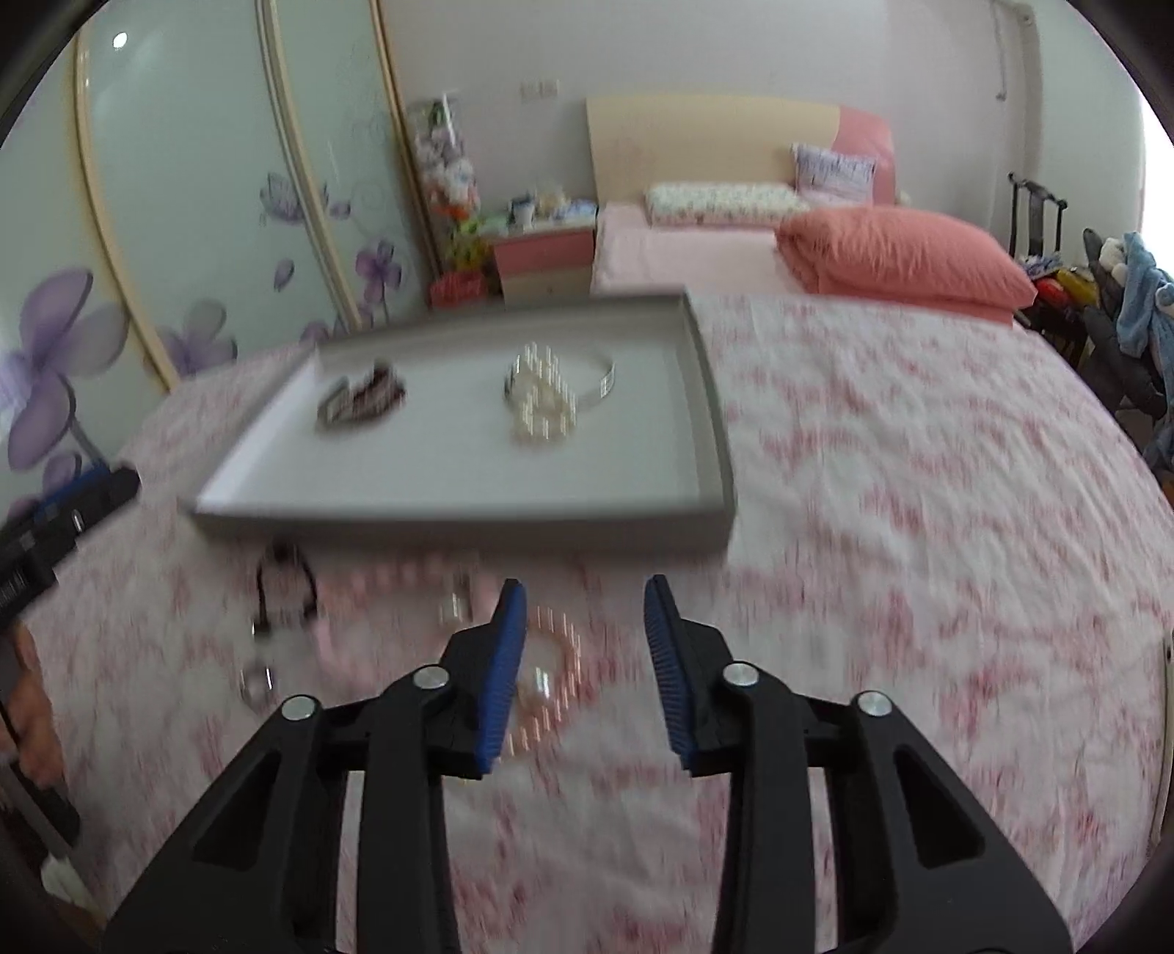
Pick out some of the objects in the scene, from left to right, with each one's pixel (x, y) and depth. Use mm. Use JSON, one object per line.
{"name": "silver ring", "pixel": [257, 680], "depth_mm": 156}
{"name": "silver bangle", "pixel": [544, 405], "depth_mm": 256}
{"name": "pearl bracelet", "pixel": [544, 698], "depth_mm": 149}
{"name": "pink nightstand", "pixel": [547, 260], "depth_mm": 1774}
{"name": "pink bed", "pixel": [632, 254], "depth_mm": 1326}
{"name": "white rectangular tray", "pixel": [647, 468], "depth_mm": 224}
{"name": "white pillow", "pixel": [764, 205], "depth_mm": 1401}
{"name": "white pillow", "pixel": [825, 177], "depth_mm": 1463}
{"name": "pink folded quilt", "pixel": [920, 258], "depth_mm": 771}

